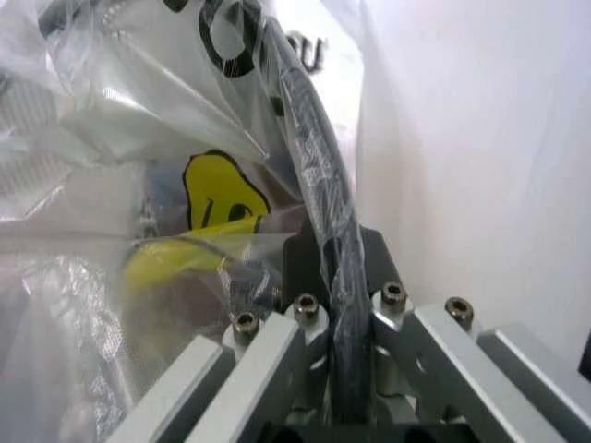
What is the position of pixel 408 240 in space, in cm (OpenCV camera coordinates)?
(16.2, 1.8, 41.7)

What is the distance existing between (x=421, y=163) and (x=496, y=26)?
14.5cm

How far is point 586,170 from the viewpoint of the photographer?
36.9 centimetres

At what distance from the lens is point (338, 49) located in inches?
12.73

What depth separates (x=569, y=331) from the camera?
1.335 feet

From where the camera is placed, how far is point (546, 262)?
0.40 metres

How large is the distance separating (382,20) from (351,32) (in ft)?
0.21

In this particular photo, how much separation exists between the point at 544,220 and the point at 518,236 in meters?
0.03

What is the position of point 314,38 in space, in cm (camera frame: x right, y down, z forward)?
(2.4, -15.3, 33.2)

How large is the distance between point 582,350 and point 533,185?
0.631ft

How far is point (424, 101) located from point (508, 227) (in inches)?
6.70

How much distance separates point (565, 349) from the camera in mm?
411

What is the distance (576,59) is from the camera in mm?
350

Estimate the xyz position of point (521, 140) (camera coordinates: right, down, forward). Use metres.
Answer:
(0.289, -0.078, 0.374)

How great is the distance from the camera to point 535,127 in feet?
1.21

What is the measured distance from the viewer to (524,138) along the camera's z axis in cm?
37.3

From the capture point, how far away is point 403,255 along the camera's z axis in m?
0.42

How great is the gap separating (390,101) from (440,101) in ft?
0.20
